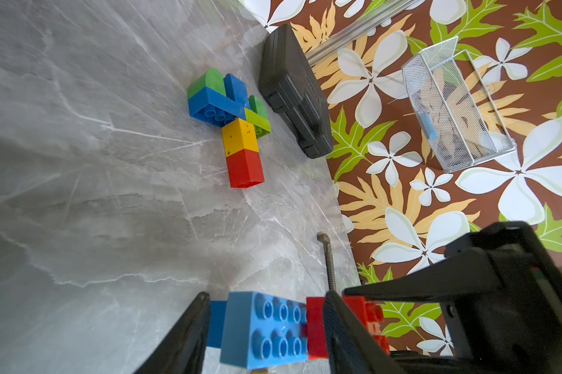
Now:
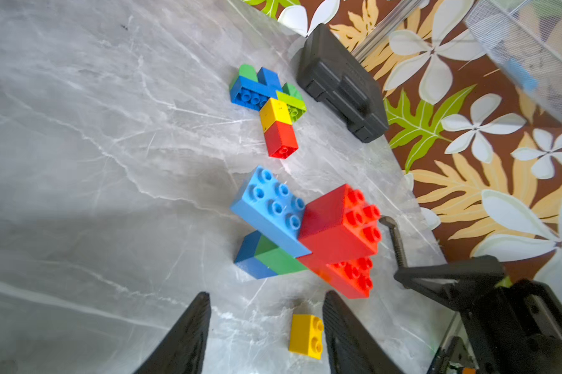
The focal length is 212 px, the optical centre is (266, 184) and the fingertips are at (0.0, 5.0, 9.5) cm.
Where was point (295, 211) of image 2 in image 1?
[294, 326]
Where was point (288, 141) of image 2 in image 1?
[256, 175]
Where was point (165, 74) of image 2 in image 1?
[94, 69]
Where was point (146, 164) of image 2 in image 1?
[66, 232]
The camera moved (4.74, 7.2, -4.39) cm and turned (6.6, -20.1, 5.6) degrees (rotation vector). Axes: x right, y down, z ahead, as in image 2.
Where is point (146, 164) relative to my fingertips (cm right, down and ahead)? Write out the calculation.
In image 1: (66, 232)
Lens distortion: small
Without the rotation = (66, 232) rotated by (-6.6, 20.1, -5.6) degrees = (176, 258)
Disparity in y = 258 - 164 = 94 px
Pixels from centre = 258 - 184 = 74 px
Depth = (focal length × move down - pixels from centre × move ahead) / disparity = (212 × 7.2 - 74 × (-4.39)) / 94 = (1526.4 - (-324.86)) / 94 = 1851.26 / 94 = 19.7 cm
Right of the camera = (x - centre x) × depth / focal length = (146 - 266) × 19.7 / 212 = -11.2 cm
Down from the camera = (y - centre y) × depth / focal length = (164 - 184) × 19.7 / 212 = -1.9 cm
From the fingertips = (right, down, depth) - fingertips = (-11.2, -1.9, 19.7) - (0.0, 5.0, 9.5) = (-11.2, -6.9, 10.2) cm
Would the fingertips close on that exact spot? no
